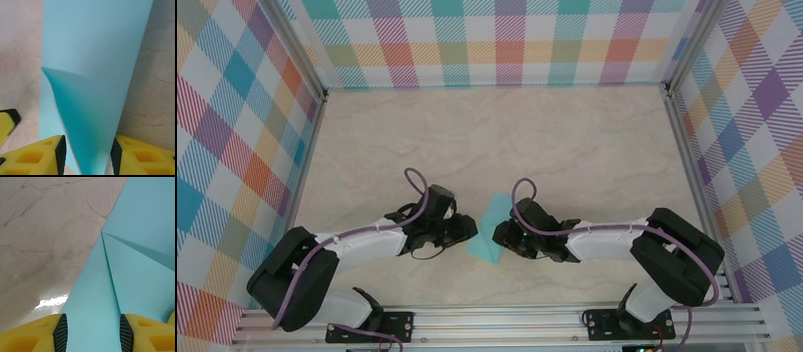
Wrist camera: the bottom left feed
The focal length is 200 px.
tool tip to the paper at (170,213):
107 millimeters
